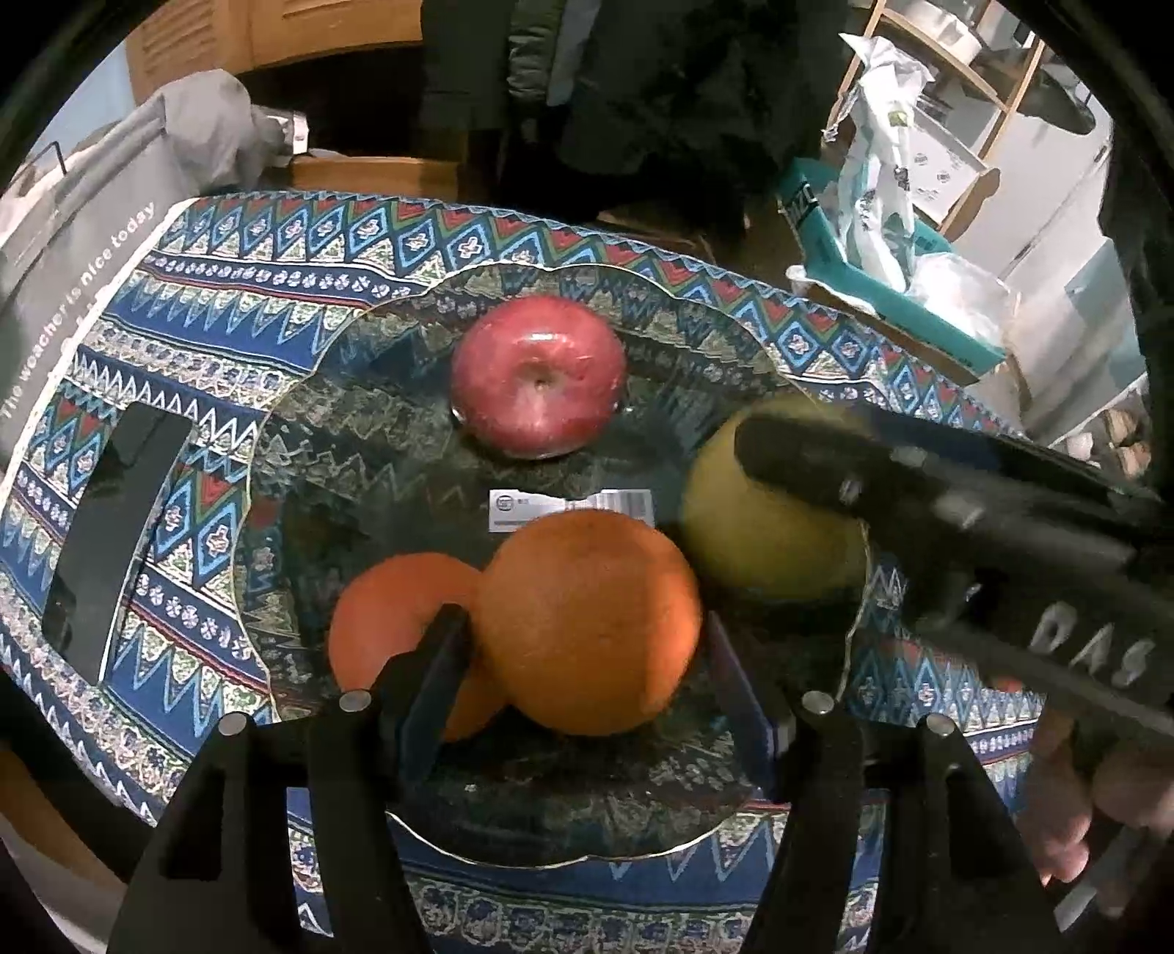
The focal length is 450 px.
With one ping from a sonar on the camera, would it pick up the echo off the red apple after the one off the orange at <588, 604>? Yes
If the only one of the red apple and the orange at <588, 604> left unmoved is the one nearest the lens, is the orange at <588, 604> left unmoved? Yes
